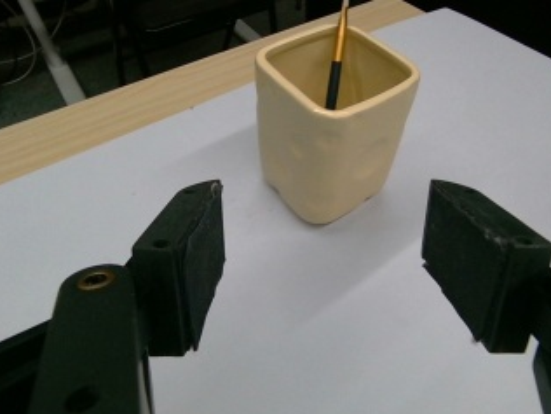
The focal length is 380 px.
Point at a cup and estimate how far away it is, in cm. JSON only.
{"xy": [328, 149], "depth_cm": 21.9}
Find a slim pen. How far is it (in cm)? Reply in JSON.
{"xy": [335, 67], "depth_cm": 25.5}
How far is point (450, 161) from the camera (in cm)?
34.0
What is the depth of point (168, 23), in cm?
90.8
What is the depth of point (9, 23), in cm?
147.7
